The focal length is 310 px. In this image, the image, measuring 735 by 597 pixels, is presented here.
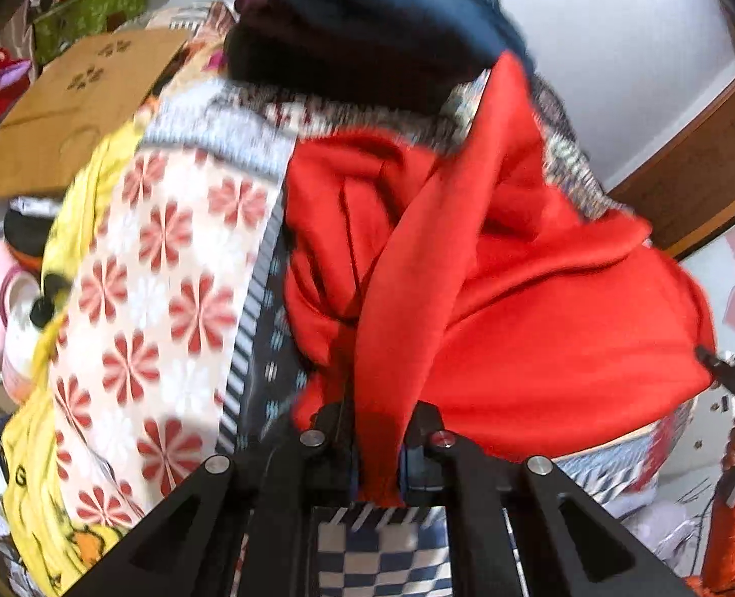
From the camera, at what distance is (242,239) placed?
164 mm

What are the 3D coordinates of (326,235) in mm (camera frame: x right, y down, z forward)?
(-22, -34, 164)

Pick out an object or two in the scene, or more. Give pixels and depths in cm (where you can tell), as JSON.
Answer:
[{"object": "orange sleeve", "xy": [733, 531]}, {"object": "patchwork quilt", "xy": [166, 288], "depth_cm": 14.5}, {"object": "large red garment", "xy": [530, 303]}]

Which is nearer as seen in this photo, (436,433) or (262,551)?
(262,551)

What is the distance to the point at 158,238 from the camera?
0.151m

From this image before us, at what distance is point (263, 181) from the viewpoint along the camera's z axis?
185mm

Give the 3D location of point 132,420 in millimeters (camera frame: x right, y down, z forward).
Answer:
(-119, 61, 115)

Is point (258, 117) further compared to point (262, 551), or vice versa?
point (258, 117)

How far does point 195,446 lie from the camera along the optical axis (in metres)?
0.120

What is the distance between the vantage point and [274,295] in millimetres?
162

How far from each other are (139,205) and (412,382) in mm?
192

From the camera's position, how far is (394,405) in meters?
0.092

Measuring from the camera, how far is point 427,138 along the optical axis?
286 millimetres

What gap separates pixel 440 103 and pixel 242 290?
30.0 centimetres

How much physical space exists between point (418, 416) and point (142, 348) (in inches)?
5.55

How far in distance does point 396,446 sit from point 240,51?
1.112 feet

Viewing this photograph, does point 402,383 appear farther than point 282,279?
No

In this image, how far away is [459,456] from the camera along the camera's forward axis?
7.2cm
